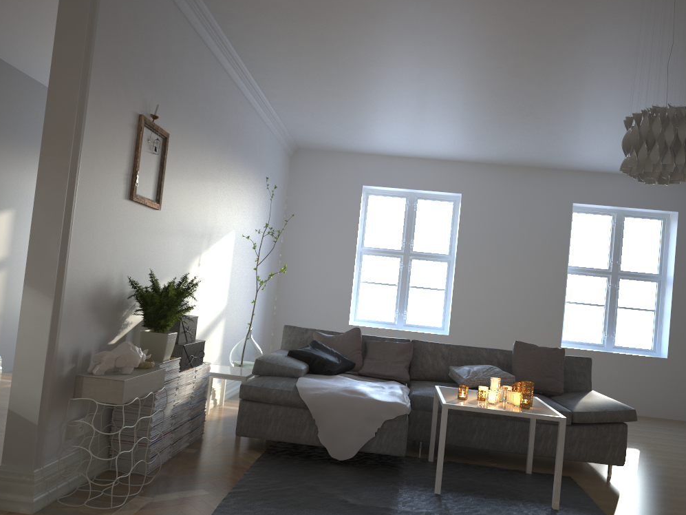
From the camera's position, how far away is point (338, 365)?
451 centimetres

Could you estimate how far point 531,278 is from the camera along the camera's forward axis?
23.8 ft

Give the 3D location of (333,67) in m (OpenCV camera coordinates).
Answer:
(-0.07, -1.47, 4.73)

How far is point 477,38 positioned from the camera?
398cm

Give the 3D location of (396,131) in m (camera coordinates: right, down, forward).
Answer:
(0.56, -1.31, 6.34)

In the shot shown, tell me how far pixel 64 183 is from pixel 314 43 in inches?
88.7

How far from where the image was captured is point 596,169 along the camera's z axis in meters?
7.08

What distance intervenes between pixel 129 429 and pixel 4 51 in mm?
3672

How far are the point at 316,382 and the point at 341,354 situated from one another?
2.20 feet

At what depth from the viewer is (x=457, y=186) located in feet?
24.2

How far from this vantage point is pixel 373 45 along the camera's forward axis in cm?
424

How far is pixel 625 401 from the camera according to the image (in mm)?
7056

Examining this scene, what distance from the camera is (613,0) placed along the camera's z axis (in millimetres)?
3329

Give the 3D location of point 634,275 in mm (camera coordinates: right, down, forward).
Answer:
(3501, 220, 7338)

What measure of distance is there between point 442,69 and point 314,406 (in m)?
2.61

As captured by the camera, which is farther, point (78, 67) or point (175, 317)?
point (175, 317)

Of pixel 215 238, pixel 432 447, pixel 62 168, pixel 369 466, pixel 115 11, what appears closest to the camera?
pixel 62 168

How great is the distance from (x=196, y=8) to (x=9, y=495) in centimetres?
291

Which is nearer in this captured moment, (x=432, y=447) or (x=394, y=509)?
(x=394, y=509)

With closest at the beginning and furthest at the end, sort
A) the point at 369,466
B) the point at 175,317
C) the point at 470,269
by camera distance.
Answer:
the point at 175,317, the point at 369,466, the point at 470,269

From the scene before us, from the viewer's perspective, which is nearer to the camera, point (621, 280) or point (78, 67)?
point (78, 67)

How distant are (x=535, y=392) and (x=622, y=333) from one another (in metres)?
3.11

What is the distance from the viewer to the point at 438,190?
7409 mm
